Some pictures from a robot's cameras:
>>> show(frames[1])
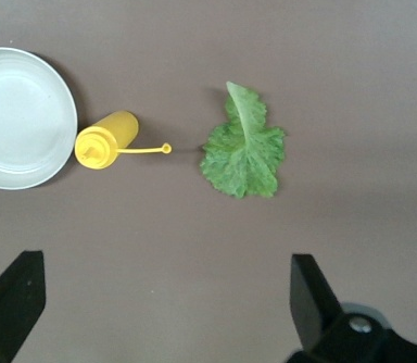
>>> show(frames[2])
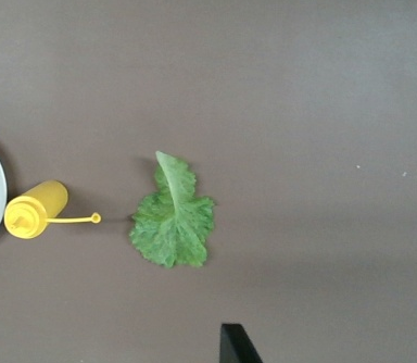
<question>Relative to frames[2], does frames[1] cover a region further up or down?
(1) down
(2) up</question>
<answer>1</answer>
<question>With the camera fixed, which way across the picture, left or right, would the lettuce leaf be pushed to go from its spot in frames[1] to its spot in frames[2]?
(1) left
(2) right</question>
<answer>1</answer>
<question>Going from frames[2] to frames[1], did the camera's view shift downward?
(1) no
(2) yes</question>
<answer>2</answer>
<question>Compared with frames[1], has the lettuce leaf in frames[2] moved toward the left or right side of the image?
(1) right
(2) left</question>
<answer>2</answer>
